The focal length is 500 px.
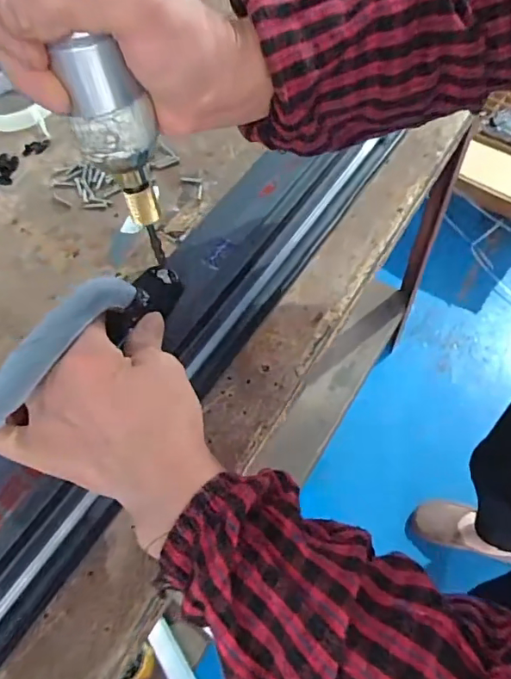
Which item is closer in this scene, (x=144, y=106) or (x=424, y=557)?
(x=144, y=106)

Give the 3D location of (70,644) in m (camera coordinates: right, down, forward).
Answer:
(-0.115, 0.190, 0.309)

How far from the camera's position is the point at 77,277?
0.460 metres

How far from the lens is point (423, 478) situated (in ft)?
3.751

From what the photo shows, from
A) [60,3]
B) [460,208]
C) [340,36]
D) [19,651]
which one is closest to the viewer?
[60,3]

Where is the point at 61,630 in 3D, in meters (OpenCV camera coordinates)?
(-0.122, 0.183, 0.312)

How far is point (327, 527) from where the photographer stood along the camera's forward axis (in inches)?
10.00

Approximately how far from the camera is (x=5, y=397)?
0.876 feet

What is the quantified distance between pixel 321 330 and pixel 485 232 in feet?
4.161

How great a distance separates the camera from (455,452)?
1.157 meters

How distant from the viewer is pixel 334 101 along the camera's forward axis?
0.925 ft

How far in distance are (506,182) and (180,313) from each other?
1.269 meters

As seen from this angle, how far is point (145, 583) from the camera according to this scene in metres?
0.324

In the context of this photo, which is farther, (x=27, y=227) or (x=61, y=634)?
(x=27, y=227)

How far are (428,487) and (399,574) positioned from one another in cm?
98.7

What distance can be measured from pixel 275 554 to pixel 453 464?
1.037 m

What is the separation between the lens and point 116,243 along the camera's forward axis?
47.2cm

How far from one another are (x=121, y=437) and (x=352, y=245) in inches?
11.36

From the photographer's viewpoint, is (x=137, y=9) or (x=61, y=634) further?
(x=61, y=634)

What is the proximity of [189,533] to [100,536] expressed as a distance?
0.447ft

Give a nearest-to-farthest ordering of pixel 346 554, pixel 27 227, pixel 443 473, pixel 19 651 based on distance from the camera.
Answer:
1. pixel 346 554
2. pixel 19 651
3. pixel 27 227
4. pixel 443 473

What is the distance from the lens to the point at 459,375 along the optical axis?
1247mm

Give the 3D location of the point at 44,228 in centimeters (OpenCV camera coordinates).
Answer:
(-20.8, -11.0, 49.1)
